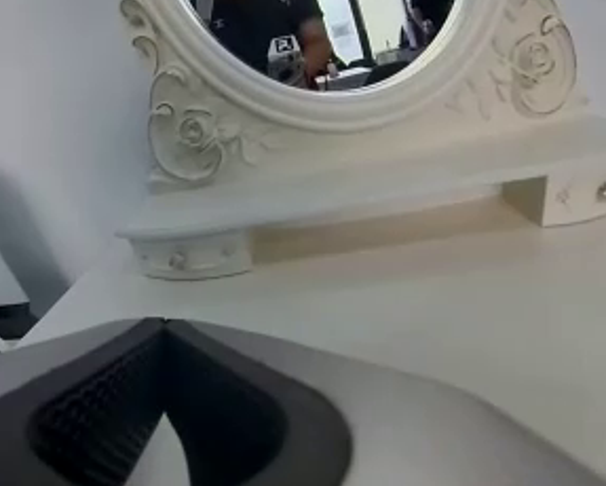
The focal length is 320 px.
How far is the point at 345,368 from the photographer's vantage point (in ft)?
0.296

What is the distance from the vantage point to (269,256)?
46.7 cm

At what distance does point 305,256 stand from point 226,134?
0.206 meters

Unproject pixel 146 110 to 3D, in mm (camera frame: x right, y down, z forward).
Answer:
(-244, -213, 446)

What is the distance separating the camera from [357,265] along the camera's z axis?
1.409 ft

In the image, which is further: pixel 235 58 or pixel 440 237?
pixel 440 237

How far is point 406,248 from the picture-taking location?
44.4 cm

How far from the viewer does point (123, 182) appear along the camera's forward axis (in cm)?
51.5

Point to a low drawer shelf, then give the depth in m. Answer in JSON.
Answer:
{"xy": [370, 197], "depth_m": 0.379}

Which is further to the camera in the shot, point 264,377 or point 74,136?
point 74,136

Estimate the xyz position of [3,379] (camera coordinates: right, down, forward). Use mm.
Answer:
(-66, 38, 54)

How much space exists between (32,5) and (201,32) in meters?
0.350

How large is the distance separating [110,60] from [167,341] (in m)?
0.507

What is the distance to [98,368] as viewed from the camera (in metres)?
0.070

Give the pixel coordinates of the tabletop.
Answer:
(474, 307)

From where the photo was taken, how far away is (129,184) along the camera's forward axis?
20.35 inches

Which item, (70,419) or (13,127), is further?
(13,127)

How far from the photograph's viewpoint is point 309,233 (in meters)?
0.502

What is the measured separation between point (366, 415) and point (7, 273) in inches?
28.22
